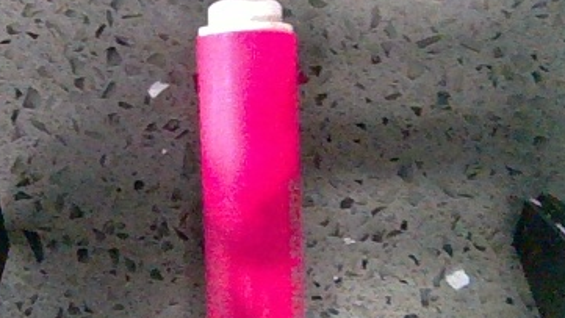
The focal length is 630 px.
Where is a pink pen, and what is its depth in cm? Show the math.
Pixel: (248, 49)
Edges: (204, 219), (300, 217)
Apparent size = √((300 − 204)² + (219 − 217)²) = 96 px
Actual size ≈ 1.4 cm
Distance from the camera = focal length × actual size / apparent size = 630 × 1.4 / 96 = 9.2 cm
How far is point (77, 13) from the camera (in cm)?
10.5
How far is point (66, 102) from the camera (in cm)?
10.5
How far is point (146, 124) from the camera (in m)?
0.104
